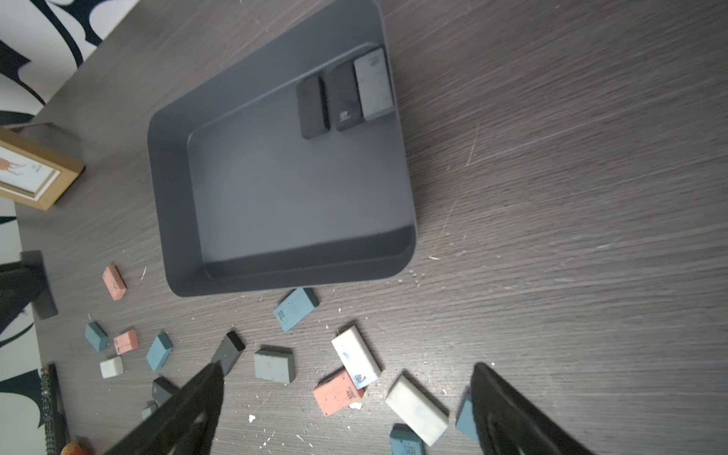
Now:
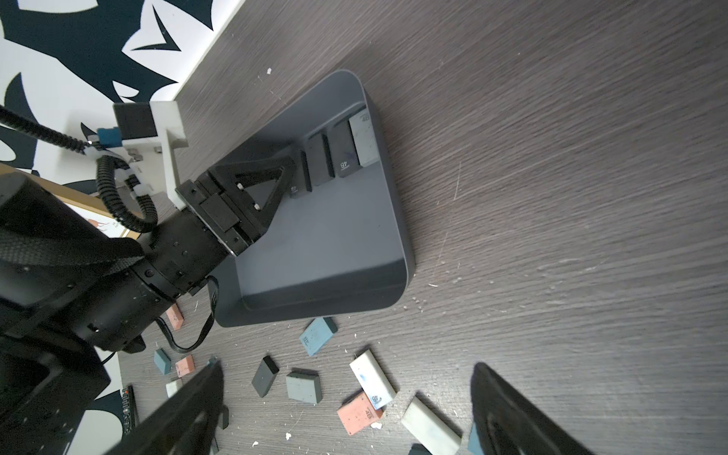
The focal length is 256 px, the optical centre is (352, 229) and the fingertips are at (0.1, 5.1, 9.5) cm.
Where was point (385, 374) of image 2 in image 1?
[370, 352]
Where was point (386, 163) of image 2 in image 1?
[399, 115]
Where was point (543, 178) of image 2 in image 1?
[567, 148]
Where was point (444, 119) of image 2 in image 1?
[466, 73]
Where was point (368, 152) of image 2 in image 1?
[375, 102]
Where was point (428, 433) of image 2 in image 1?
[415, 413]
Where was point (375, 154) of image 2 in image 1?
[385, 104]
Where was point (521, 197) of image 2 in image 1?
[541, 167]
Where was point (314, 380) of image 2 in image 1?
[288, 358]
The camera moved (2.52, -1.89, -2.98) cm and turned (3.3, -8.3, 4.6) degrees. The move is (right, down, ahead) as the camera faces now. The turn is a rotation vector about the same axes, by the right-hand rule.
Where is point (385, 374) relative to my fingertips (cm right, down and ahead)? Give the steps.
In image 1: (370, 352)
Lens distortion: small
Corrected for the turn = (370, 352) rotated by (-3.3, 8.3, -4.6) degrees = (420, 370)
Shift in x = 420 - 385 = 35 px
Pixels from centre = 420 - 352 = 68 px
Depth = (focal length × move right - pixels from centre × move ahead) / shift = (256 × 2.52 - 68 × (-2.98)) / 35 = (645.12 - (-202.64)) / 35 = 847.76 / 35 = 24.2 cm
Right of the camera ≈ 3.2 cm
Down from the camera ≈ 12.9 cm
Offset = (right, down, depth) - fingertips = (3.2, 12.9, 24.2) - (0.1, 5.1, 9.5) = (3.1, 7.8, 14.7) cm
Between the fingers? no
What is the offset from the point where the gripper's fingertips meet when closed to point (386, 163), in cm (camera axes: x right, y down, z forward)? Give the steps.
In image 1: (399, 115)
Lens distortion: small
Corrected for the turn = (399, 115) rotated by (-3.3, 8.3, -4.6) degrees = (428, 124)
Shift in x = 428 - 386 = 42 px
Pixels from centre = 428 - 352 = 76 px
Depth = (focal length × move right - pixels from centre × move ahead) / shift = (256 × 2.52 - 76 × (-2.98)) / 42 = (645.12 - (-226.48)) / 42 = 871.6 / 42 = 20.8 cm
Right of the camera ≈ 2.8 cm
Down from the camera ≈ -5.0 cm
Offset = (right, down, depth) - fingertips = (2.8, -5.0, 20.8) - (0.1, 5.1, 9.5) = (2.7, -10.1, 11.3) cm
Between the fingers? no
